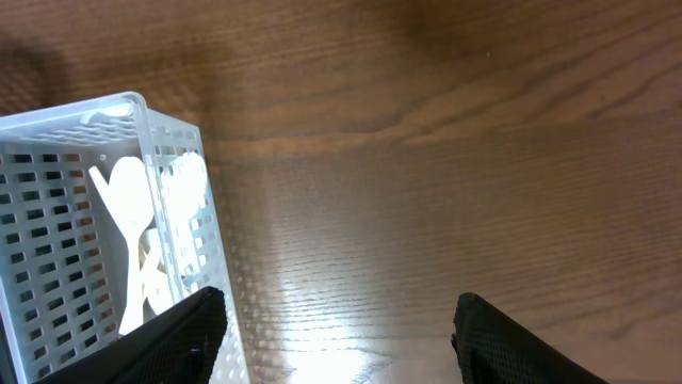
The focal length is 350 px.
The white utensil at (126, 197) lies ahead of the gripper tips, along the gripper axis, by 177 mm.
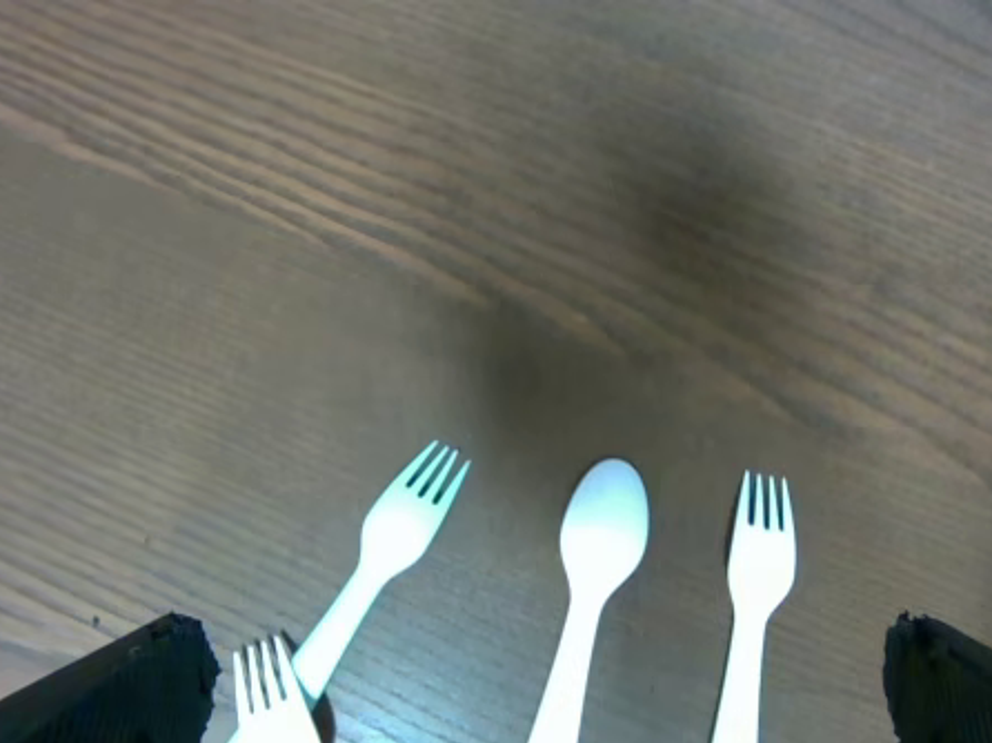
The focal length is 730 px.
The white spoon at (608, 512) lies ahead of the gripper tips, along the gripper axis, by 164 mm.
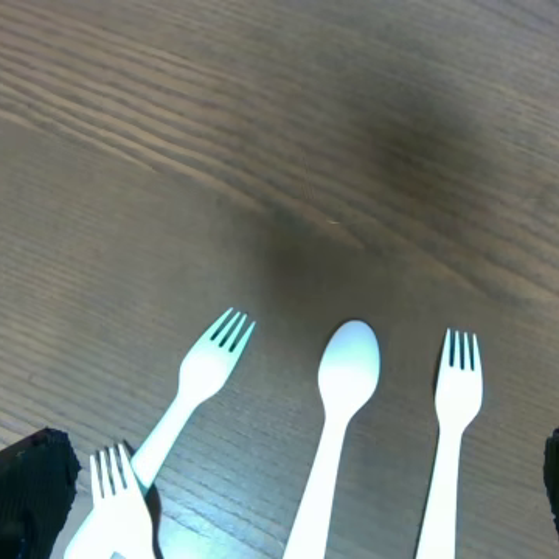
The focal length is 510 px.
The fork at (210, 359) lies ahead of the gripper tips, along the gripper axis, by 158 mm.
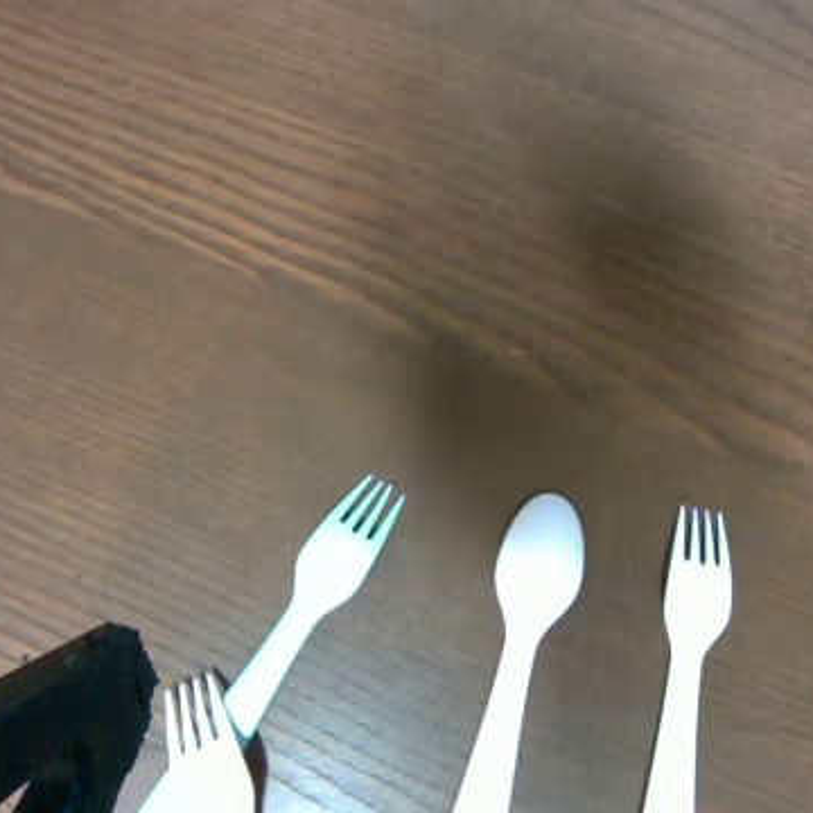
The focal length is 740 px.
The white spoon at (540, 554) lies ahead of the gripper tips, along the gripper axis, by 160 mm.
